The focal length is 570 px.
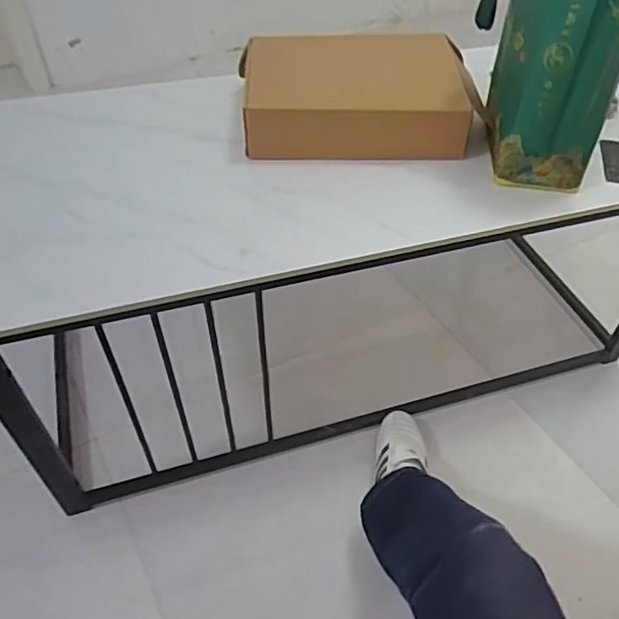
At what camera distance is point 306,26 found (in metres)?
2.44

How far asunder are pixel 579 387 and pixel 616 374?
86mm

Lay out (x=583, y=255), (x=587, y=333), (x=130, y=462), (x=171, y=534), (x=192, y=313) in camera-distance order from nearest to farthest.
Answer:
(x=192, y=313)
(x=171, y=534)
(x=130, y=462)
(x=587, y=333)
(x=583, y=255)

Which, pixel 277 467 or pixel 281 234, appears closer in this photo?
pixel 281 234

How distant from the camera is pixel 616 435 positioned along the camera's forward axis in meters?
1.11

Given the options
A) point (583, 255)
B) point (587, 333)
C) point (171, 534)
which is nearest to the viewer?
point (171, 534)

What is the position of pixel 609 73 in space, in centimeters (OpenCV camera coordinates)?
(39.8, -30.9, 76.9)

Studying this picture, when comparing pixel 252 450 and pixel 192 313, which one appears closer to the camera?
pixel 192 313

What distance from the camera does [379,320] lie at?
1.25 metres

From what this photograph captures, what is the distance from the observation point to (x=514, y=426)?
1.10 m

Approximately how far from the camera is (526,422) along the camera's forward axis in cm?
111.0

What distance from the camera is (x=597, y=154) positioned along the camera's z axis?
0.94 metres

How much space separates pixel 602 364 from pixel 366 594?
72.3cm

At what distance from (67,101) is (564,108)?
2.774 feet

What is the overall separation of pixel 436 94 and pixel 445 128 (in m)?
0.06

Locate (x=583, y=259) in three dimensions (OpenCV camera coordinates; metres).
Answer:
(0.688, -0.122, 1.415)

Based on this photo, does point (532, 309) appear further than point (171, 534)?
Yes

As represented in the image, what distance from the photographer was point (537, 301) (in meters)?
1.24

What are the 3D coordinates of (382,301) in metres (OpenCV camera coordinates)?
(0.164, -0.014, 1.258)

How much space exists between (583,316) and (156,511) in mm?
976

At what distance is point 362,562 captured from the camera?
90.8cm

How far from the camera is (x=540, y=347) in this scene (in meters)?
1.18

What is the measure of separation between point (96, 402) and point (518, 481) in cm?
81.7
